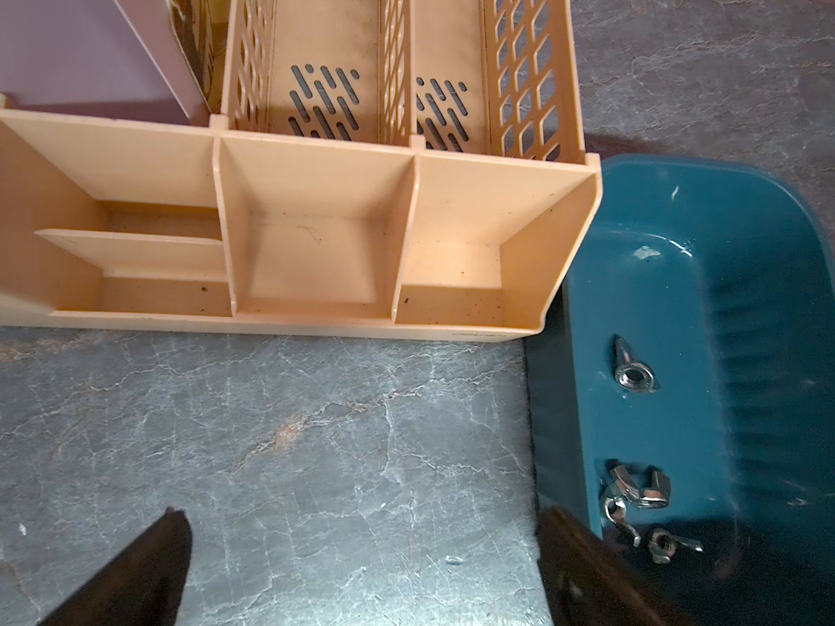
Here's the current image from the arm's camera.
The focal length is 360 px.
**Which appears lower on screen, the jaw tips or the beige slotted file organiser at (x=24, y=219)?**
the jaw tips

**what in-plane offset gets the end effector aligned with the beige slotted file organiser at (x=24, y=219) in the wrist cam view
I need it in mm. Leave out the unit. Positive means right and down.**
-137, -56

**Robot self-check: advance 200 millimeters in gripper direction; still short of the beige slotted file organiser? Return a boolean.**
false

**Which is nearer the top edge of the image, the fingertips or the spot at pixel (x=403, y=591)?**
the fingertips

